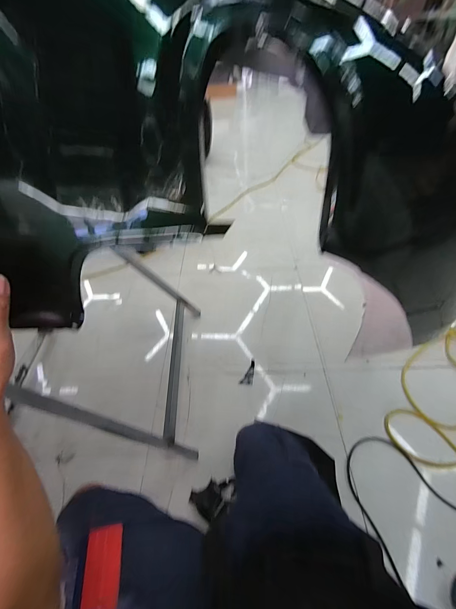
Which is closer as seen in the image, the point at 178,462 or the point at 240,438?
the point at 240,438

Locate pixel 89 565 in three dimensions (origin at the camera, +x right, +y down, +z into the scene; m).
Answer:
(-0.216, 0.405, 0.441)

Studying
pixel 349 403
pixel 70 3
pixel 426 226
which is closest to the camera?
pixel 426 226

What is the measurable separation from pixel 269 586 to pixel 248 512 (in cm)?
10.2

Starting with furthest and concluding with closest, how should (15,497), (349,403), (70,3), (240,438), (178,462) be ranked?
(70,3) > (349,403) > (178,462) > (240,438) > (15,497)

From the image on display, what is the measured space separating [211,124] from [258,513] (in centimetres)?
268.0

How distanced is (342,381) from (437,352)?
389 mm

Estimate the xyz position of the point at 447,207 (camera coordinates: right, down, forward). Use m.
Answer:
(0.322, -0.142, 0.415)

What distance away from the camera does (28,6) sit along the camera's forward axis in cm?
101.2

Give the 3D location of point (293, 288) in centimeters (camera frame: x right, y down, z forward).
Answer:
(31.3, -7.6, 136.2)

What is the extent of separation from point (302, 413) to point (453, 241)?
684 mm

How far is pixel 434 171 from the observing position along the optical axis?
408 mm

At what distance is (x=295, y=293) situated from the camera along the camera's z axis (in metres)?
1.326

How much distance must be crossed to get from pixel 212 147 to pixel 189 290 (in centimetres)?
176.4

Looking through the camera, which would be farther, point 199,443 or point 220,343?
point 220,343

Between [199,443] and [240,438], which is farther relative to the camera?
[199,443]

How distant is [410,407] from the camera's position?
2.972ft

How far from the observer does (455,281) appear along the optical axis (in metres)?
0.474

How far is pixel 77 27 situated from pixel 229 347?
141.7 centimetres

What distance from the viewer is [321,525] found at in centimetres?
48.8

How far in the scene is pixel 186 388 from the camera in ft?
3.297

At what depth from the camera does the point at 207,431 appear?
91.1 centimetres

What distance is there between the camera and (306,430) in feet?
2.987
